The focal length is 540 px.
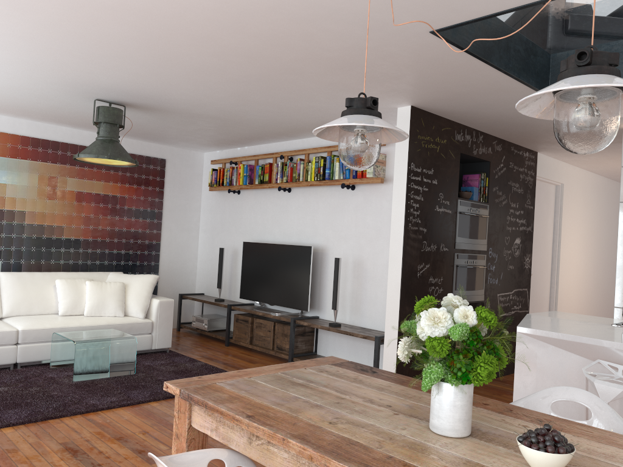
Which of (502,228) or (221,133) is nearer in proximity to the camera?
(502,228)

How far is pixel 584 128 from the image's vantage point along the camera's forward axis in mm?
1432

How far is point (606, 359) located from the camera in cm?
302

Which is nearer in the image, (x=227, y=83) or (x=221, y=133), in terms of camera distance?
(x=227, y=83)

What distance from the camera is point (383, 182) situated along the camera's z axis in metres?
5.23

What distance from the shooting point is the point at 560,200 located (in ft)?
22.3

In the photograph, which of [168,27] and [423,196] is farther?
[423,196]

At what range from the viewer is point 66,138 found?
644cm

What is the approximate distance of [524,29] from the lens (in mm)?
3572

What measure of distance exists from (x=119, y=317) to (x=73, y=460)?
2.70 metres

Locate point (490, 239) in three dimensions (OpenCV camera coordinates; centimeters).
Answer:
(182, 7, 550)

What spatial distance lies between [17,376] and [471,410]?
13.9ft

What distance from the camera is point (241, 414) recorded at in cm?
178

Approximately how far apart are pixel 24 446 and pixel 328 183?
361cm

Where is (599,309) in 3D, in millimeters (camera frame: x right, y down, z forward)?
(4170, 1105, 7810)

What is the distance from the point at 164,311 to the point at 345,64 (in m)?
3.48

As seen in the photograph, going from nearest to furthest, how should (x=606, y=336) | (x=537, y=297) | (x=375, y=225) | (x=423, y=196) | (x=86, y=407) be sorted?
(x=606, y=336) < (x=86, y=407) < (x=423, y=196) < (x=375, y=225) < (x=537, y=297)

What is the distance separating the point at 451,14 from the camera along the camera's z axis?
272 cm

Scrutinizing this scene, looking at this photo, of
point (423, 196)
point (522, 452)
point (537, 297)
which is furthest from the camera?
point (537, 297)

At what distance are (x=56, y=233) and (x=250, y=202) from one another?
233 cm

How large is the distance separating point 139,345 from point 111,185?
2267mm

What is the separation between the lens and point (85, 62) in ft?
12.7

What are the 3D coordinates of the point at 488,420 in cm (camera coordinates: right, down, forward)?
(62, 65, 188)
